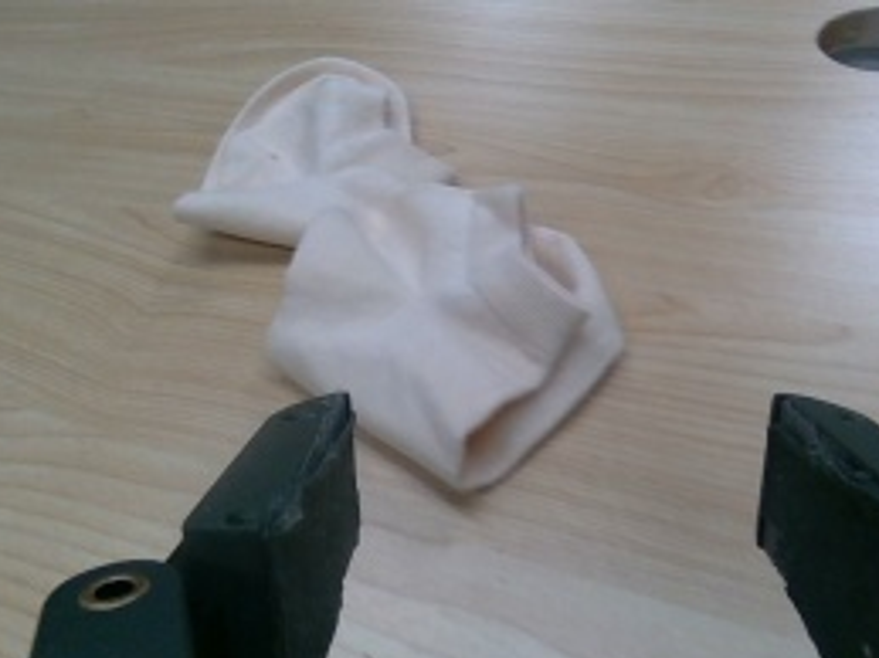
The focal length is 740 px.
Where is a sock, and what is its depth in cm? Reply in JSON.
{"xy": [419, 289], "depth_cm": 22.4}
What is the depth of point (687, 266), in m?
0.23
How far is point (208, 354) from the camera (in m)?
0.24
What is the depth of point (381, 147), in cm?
27.1
